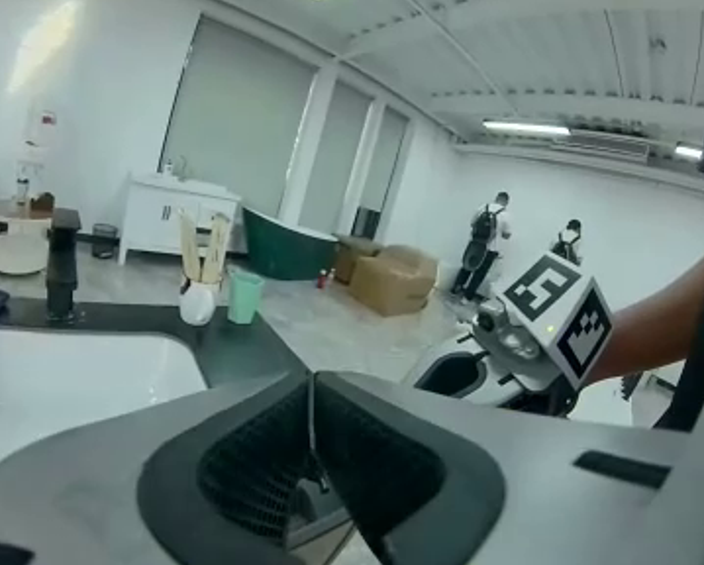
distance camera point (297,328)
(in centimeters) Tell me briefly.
The z-distance from the camera to point (297,328) is 218.7 cm.
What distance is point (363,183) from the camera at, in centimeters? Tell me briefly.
Measured from the camera, point (363,183) is 396.8 cm away.
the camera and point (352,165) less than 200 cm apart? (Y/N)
N
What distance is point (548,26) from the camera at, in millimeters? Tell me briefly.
Point (548,26) has a depth from the camera of 1686 mm.
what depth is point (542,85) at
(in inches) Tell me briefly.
Point (542,85) is at a depth of 105.0 in.
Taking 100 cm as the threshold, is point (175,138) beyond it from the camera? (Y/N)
Y
